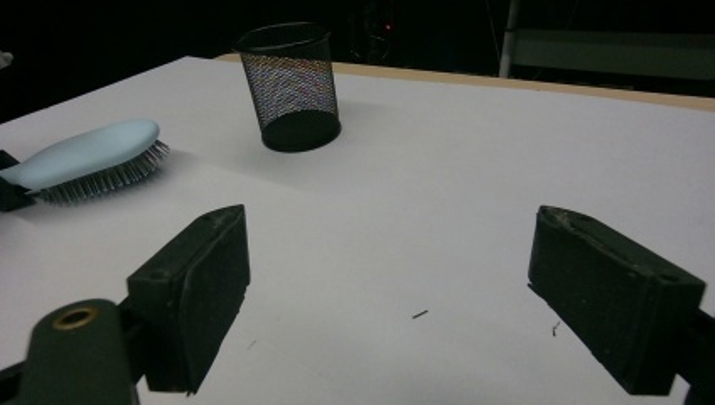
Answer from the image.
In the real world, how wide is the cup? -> Approximately 7.5 cm
